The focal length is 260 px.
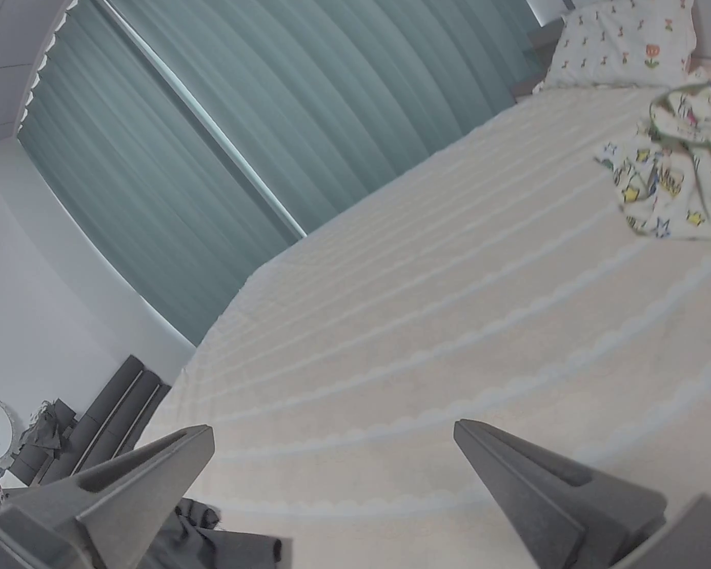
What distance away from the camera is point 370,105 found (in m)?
1.207

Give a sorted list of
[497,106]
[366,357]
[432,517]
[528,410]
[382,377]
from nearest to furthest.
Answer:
[432,517], [528,410], [382,377], [366,357], [497,106]

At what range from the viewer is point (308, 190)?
1448mm

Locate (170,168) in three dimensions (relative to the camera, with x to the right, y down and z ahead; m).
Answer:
(-1.142, -0.748, 1.356)

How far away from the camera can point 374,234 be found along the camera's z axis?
2.300 ft

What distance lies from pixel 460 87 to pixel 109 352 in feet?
9.783

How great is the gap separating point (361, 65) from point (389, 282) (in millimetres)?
1249

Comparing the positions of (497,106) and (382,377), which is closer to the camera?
(382,377)

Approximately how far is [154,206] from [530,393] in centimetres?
209.8

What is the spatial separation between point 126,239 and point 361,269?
208.5 centimetres

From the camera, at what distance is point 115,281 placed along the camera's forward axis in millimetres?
1695

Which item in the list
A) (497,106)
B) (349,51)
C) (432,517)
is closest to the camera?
(432,517)

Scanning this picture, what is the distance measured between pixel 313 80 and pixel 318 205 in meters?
0.673

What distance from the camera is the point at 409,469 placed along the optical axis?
200mm

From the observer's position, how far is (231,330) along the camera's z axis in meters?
0.804

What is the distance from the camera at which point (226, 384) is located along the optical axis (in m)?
0.520

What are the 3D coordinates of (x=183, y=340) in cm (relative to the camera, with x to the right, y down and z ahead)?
(-155.6, 49.9, 207.7)

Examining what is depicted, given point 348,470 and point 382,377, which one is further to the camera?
point 382,377

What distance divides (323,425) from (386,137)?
54.36 inches

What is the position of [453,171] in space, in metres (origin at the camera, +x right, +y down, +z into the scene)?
(0.287, -0.324, 0.720)

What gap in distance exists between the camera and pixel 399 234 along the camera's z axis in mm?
601

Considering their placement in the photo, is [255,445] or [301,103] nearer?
[255,445]

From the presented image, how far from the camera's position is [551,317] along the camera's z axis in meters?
0.230
